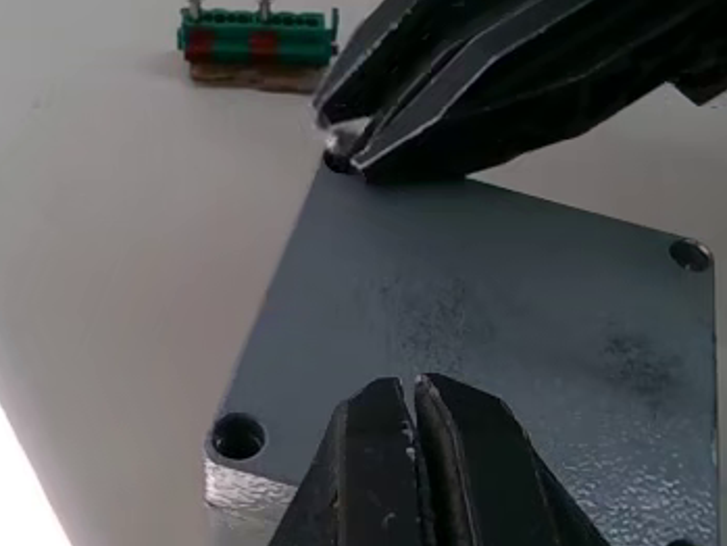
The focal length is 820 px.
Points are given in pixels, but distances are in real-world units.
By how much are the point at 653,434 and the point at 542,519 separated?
65 millimetres

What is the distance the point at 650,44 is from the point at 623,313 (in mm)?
49

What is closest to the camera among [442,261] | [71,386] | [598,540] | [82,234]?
[598,540]

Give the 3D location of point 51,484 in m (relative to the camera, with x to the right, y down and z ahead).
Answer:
(-0.064, 0.043, 0.161)

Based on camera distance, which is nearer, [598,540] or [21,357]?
[598,540]

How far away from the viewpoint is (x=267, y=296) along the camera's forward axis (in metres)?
0.132

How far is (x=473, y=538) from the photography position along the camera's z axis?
2.53 inches

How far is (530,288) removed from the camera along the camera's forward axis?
13.8 cm

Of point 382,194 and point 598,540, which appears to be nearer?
point 598,540

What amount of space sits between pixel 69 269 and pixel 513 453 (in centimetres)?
15.2

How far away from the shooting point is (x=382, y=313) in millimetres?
131

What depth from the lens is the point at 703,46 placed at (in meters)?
0.157

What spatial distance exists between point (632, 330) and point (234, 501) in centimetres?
7.1

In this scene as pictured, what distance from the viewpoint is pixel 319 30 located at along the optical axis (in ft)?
0.837

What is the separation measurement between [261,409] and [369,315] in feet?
0.079

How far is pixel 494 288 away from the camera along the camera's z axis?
137 mm

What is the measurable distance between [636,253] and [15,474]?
127mm

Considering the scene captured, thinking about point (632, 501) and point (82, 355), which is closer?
point (632, 501)

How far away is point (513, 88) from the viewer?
0.147m

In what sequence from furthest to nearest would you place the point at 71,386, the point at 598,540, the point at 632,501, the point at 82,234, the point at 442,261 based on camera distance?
the point at 82,234 → the point at 71,386 → the point at 442,261 → the point at 632,501 → the point at 598,540

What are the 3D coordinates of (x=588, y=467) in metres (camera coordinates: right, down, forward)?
(0.033, 0.028, 0.119)

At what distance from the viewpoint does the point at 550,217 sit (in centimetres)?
14.7

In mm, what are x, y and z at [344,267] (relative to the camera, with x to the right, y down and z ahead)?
(-3, -1, 136)
